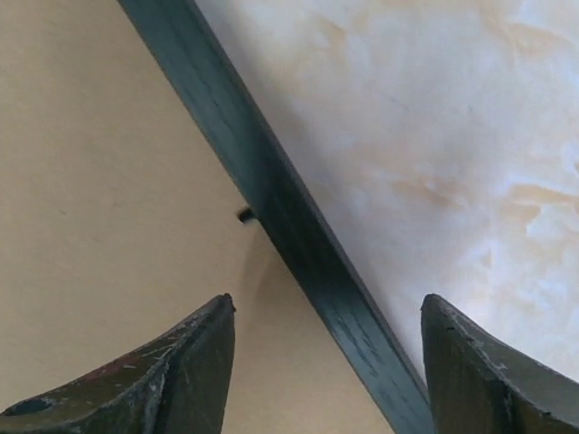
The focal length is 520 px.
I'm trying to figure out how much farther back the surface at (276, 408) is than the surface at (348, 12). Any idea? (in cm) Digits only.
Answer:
3.2
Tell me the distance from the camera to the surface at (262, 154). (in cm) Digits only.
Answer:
15.5
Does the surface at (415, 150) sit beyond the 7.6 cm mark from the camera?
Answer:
yes
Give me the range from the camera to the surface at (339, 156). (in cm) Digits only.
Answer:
15.9
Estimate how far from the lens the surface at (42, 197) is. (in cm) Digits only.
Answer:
16.2
